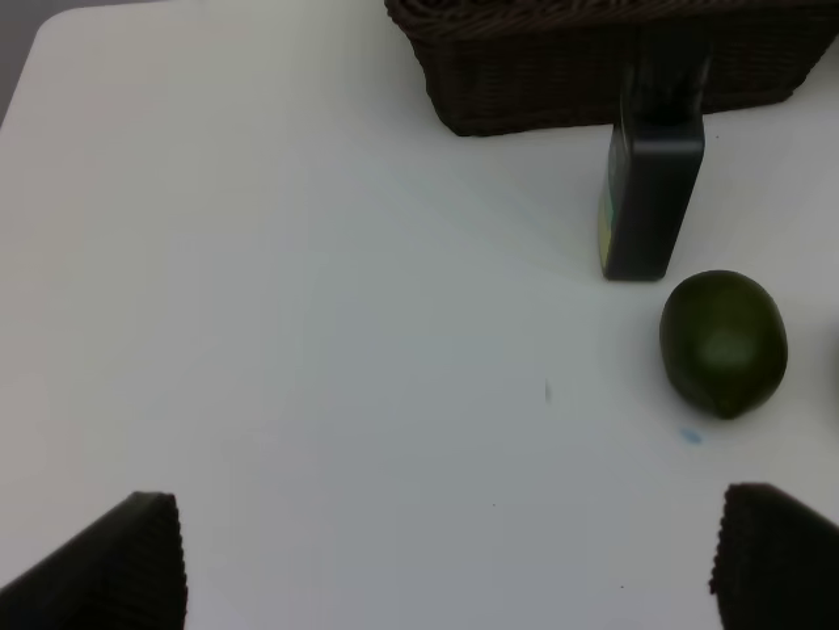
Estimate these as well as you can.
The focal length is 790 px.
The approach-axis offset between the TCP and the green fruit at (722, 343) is 232 mm.
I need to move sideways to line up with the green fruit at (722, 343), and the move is 134 mm right.
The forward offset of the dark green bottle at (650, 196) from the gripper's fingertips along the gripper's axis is 278 mm.
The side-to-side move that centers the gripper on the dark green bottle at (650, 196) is 107 mm right.
